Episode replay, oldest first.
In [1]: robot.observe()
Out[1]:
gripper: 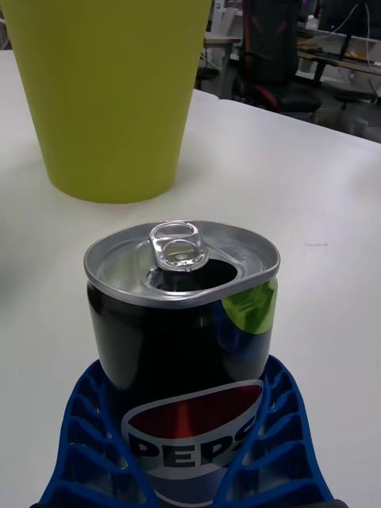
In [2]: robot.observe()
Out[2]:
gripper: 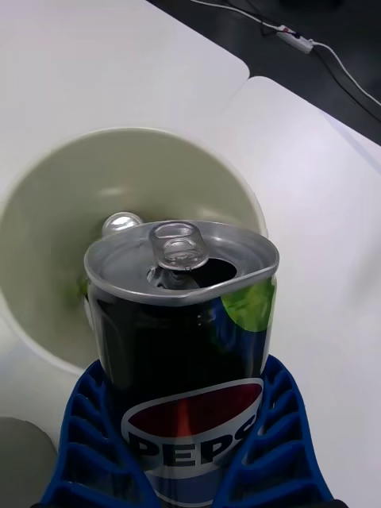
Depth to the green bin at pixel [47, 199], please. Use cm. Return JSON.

{"estimate_cm": 27.5}

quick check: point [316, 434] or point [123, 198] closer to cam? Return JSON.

{"estimate": "point [123, 198]"}

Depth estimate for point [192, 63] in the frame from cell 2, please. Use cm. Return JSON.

{"estimate_cm": 61.3}

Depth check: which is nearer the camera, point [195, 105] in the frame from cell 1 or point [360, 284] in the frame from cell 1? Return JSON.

{"estimate": "point [360, 284] in the frame from cell 1"}

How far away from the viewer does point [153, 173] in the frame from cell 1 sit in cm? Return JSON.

{"estimate_cm": 34.1}

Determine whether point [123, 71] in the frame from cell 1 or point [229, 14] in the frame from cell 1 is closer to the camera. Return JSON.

{"estimate": "point [123, 71] in the frame from cell 1"}

